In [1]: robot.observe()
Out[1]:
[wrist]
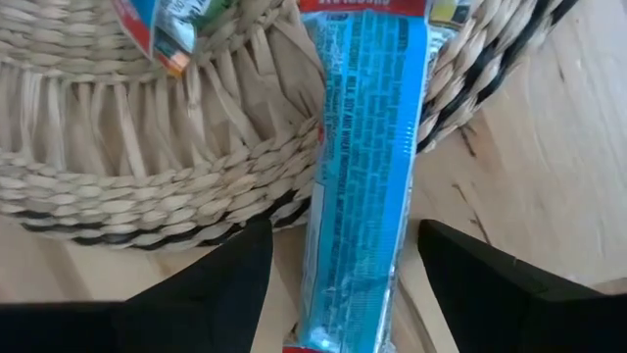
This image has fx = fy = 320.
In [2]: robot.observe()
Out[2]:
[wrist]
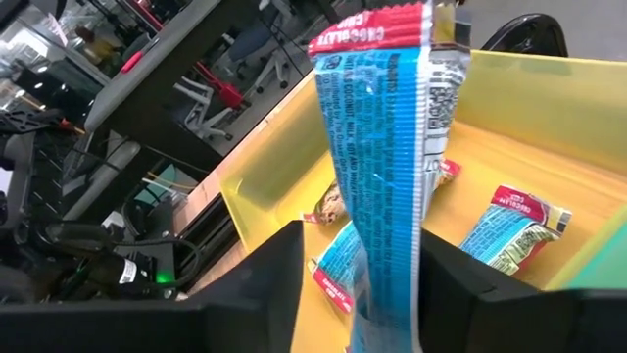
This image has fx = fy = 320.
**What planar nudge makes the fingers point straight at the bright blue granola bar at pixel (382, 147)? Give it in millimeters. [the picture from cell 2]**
right 2, up 39

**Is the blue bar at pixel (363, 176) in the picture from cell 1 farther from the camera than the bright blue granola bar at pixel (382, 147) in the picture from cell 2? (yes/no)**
Yes.

